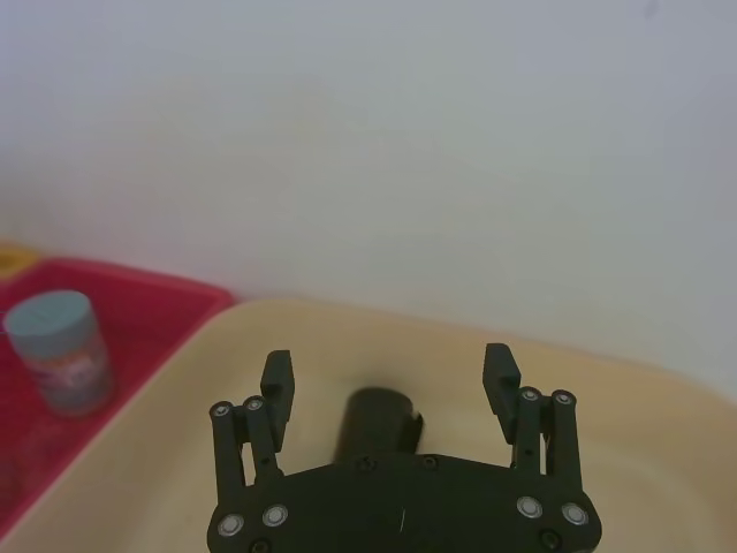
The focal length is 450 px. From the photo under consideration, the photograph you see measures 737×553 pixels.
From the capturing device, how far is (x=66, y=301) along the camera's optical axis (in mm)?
307

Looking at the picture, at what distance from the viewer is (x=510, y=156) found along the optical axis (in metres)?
0.263

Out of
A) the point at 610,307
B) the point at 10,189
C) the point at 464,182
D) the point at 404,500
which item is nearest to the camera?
the point at 404,500

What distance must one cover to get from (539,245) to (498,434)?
0.146 meters

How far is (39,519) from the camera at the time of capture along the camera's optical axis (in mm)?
195

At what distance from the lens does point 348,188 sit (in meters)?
0.302

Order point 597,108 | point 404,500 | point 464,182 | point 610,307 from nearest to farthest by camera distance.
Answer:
point 404,500 → point 597,108 → point 464,182 → point 610,307

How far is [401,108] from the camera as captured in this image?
0.265 meters

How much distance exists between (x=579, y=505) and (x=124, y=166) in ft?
1.171

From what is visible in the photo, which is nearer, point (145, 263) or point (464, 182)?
point (464, 182)

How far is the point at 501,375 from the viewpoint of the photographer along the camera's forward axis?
0.524 feet

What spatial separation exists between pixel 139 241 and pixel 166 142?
9.5 centimetres

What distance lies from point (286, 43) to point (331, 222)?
4.56 inches

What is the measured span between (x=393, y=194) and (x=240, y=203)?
0.115 metres

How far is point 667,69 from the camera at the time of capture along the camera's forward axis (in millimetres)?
217

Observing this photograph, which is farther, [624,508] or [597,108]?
[624,508]

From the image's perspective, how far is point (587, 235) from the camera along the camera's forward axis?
278 millimetres

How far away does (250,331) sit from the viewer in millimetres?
339

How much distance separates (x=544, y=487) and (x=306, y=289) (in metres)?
0.267

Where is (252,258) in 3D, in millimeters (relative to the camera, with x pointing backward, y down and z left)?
(-352, -14, 92)

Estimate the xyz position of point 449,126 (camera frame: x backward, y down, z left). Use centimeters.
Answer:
(-26.3, -8.7, -4.6)

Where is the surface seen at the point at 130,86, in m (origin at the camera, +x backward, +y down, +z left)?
(-0.303, -0.128, 0.162)
